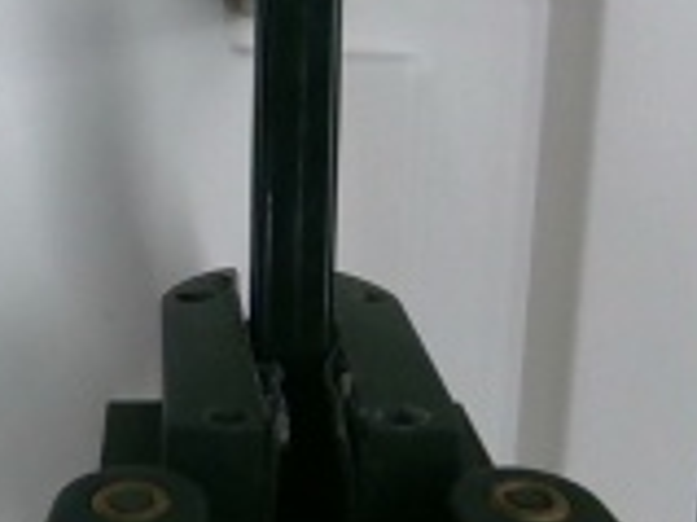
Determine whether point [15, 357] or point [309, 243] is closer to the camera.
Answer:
I'd say point [309, 243].
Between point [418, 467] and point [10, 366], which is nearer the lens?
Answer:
Point [418, 467], I think.
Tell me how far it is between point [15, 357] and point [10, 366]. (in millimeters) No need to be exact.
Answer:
I'd say 2 millimetres.
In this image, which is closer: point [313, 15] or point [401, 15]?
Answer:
It's point [313, 15].
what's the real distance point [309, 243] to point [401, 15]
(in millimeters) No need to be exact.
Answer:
They're about 164 millimetres apart.
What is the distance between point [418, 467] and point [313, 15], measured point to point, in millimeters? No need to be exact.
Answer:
The distance is about 43 millimetres.
